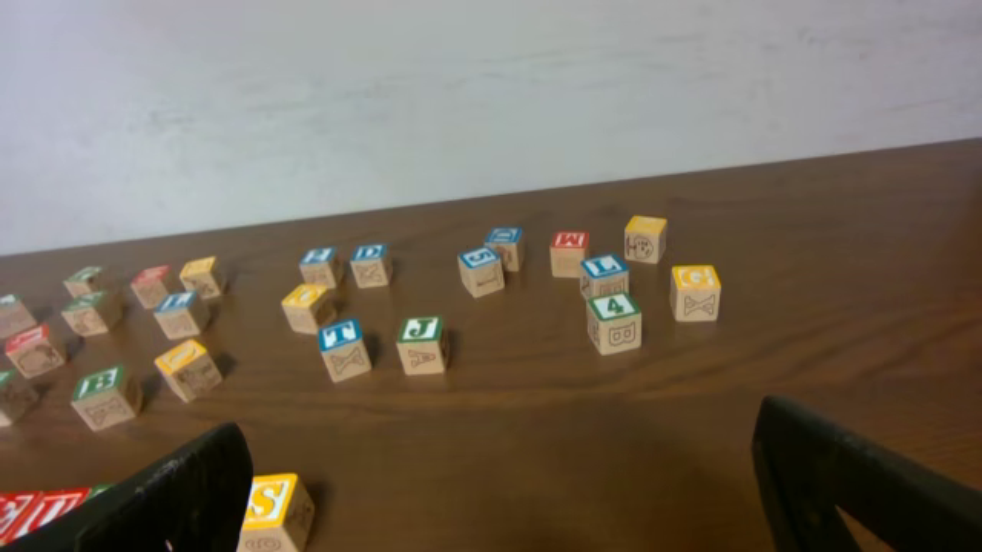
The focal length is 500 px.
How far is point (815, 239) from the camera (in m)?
0.439
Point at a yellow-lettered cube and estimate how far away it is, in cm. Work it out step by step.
Location: (697, 285)
Edges: (695, 266), (695, 321)
Span in the image = 321 - 266 = 55 px
Actual span ≈ 4.1 cm
Distance = focal length × actual span / span in the image = 500 × 4.1 / 55 = 37.3 cm
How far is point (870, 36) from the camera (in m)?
0.520
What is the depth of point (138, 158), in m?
0.609
